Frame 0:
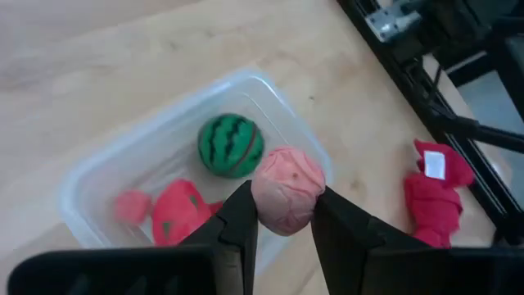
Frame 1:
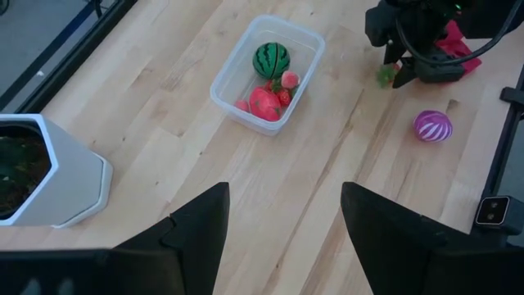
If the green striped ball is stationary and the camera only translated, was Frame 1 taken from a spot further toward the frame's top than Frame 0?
no
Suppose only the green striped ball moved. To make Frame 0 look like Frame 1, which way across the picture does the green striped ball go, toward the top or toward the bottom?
toward the top
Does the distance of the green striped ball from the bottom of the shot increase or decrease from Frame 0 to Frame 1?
increase
